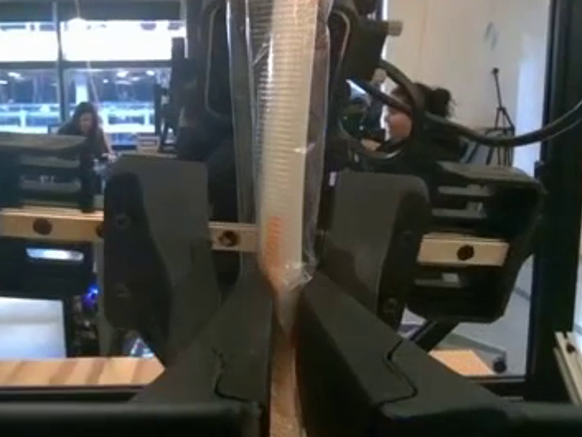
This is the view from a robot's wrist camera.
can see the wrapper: true
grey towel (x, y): not in this picture
